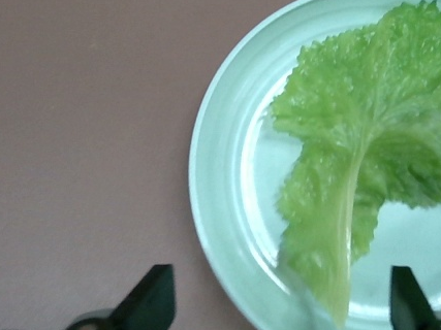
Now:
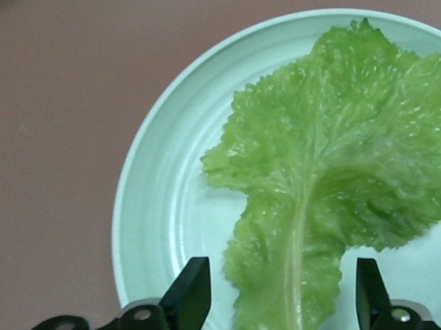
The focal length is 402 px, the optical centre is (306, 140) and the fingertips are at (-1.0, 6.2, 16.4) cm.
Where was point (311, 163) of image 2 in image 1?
[370, 124]
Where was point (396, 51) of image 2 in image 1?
out of view
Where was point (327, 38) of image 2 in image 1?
[398, 13]
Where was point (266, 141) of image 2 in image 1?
[327, 97]
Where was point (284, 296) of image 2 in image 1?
[337, 233]
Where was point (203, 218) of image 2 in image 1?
[262, 156]
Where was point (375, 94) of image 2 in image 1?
[429, 71]
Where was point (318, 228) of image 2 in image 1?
[366, 181]
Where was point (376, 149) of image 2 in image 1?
[432, 121]
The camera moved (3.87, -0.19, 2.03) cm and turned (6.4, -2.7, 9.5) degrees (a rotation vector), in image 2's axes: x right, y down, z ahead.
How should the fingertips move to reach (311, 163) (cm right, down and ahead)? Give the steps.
In image 1: (370, 124)
Lens distortion: small
Without the rotation = (370, 124) rotated by (-6.4, 2.7, -9.5) degrees = (390, 157)
Disparity in x = 390 - 311 = 79 px
Pixels from centre = 390 - 306 = 84 px
Depth = (focal length * move right - pixels from centre * move ahead) / disparity = (402 * 3.87 - 84 * 2.03) / 79 = (1555.74 - 170.52) / 79 = 1385.22 / 79 = 17.5 cm
Right of the camera = (x - centre x) * depth / focal length = (311 - 306) * 17.5 / 402 = 0.2 cm
Down from the camera = (y - centre y) * depth / focal length = (163 - 140) * 17.5 / 402 = 1.0 cm
Offset = (right, down, depth) - fingertips = (0.2, 1.0, 17.5) - (-1.0, 6.2, 16.4) = (1.2, -5.2, 1.1) cm
Between the fingers? no
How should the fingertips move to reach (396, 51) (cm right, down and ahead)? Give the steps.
In image 1: out of view, so can't triangulate
Depth by eye ~ 20.5 cm
Right of the camera = (x - centre x) * depth / focal length = (396 - 306) * 20.5 / 402 = 4.6 cm
Down from the camera = (y - centre y) * depth / focal length = (51 - 140) * 20.5 / 402 = -4.5 cm
Offset = (right, down, depth) - fingertips = (4.6, -4.5, 20.5) - (-1.0, 6.2, 16.4) = (5.6, -10.7, 4.1) cm
Between the fingers? no
